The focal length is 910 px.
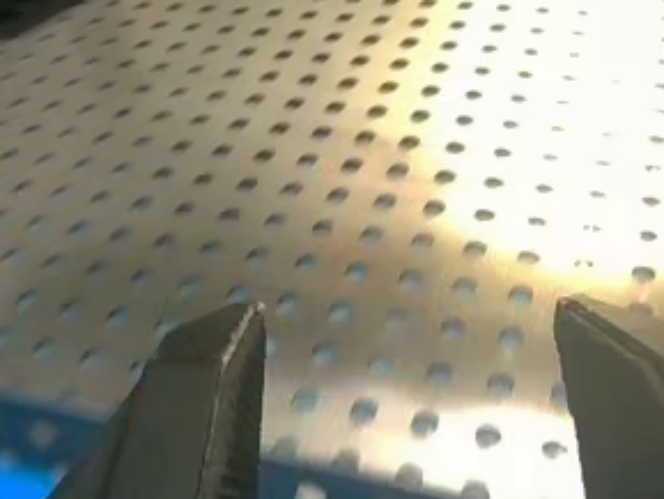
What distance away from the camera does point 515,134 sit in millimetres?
291

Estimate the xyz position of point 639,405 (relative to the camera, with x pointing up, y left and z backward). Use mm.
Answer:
(-15, -28, -84)

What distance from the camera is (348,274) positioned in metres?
0.25

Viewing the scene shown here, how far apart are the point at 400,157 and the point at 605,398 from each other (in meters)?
0.20

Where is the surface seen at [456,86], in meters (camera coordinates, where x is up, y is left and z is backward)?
(0.056, -0.043, -0.314)

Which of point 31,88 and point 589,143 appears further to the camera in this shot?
point 31,88

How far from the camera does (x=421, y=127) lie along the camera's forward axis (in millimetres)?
298

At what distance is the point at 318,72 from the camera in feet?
1.08

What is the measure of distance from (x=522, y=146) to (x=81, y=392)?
0.502 feet

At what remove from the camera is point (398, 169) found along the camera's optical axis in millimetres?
286

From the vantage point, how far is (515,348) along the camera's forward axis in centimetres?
22.6

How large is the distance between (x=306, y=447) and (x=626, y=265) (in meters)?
0.10

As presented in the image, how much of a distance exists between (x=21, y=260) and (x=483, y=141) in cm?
14.9

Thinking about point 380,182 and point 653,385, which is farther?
point 380,182

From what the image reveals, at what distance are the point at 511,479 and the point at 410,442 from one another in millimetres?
24

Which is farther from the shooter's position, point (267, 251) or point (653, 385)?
point (267, 251)

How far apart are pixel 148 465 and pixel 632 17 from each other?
30.9cm

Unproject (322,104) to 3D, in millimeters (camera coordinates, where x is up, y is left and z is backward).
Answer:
(50, 3, -314)

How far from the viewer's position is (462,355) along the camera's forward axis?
8.88 inches

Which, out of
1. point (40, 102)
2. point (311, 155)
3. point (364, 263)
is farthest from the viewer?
point (40, 102)

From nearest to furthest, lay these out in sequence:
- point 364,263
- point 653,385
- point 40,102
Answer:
point 653,385 → point 364,263 → point 40,102

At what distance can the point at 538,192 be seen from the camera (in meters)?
0.27

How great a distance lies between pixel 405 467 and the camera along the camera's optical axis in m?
0.20
